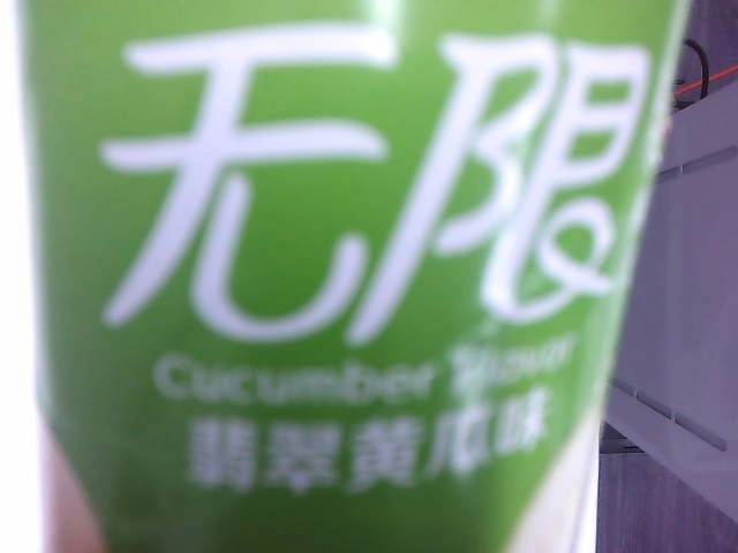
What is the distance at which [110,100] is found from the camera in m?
0.050

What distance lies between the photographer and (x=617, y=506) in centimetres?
106.4
